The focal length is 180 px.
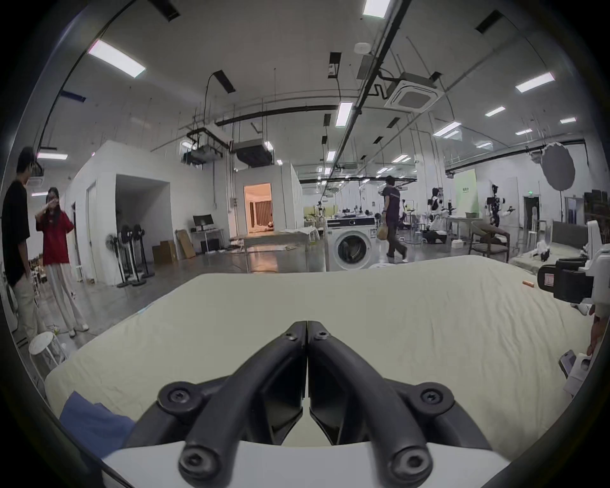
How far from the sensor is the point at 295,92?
14.991 ft

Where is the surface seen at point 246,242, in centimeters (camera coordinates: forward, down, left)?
(208.0, -2.1, 70.6)

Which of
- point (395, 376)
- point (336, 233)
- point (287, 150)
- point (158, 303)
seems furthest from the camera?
point (287, 150)

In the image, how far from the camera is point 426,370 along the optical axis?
0.258 meters

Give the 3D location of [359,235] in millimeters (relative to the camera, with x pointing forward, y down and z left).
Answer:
(2055, -99, -640)

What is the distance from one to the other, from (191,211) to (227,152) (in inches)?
105.89

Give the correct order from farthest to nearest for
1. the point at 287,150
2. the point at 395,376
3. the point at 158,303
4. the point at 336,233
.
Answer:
the point at 287,150 > the point at 336,233 > the point at 158,303 > the point at 395,376

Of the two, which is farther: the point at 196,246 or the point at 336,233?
the point at 196,246

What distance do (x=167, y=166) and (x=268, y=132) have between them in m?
5.097

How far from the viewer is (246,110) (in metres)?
5.246

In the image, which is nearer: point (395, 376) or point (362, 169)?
point (395, 376)

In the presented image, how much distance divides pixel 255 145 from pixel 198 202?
2790 millimetres

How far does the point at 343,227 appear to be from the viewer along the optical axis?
2.046 metres

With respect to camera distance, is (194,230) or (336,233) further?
(194,230)

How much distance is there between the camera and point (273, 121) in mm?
6522

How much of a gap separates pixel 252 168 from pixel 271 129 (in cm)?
237.3

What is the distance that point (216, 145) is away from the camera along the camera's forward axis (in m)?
5.656

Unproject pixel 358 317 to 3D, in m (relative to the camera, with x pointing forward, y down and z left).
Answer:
(0.522, 0.230, -0.166)

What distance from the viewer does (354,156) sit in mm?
8446

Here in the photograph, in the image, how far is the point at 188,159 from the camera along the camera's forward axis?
4931 millimetres

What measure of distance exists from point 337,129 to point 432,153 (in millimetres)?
4467

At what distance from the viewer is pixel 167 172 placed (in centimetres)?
397.0

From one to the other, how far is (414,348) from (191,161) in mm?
7277
